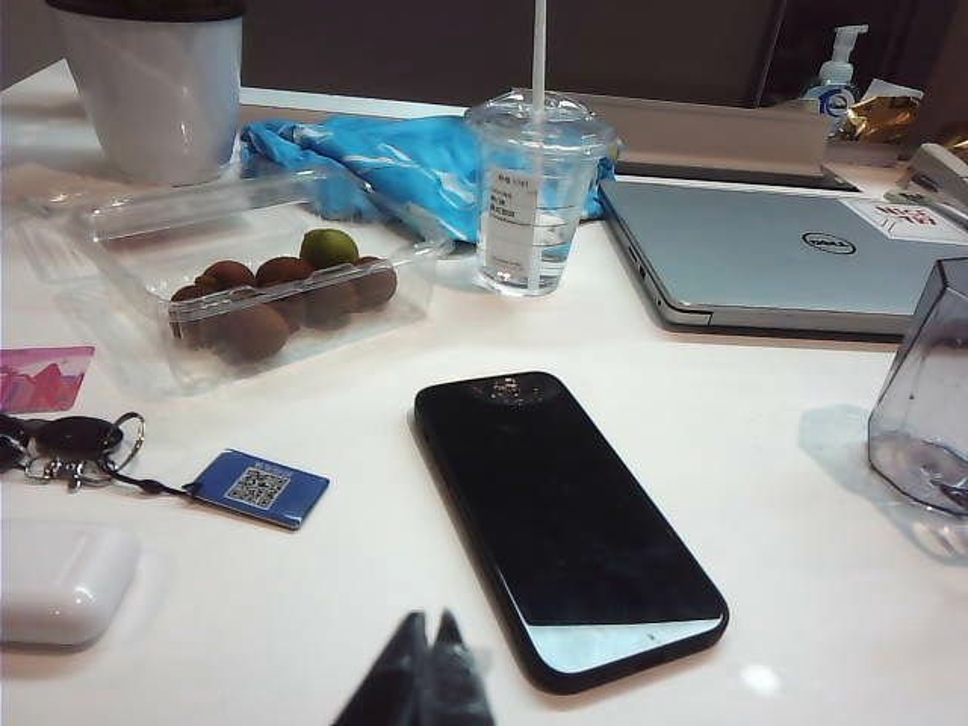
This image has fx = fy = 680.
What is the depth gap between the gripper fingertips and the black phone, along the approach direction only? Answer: around 15.1 cm
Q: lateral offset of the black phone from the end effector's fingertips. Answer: right 3.5 cm
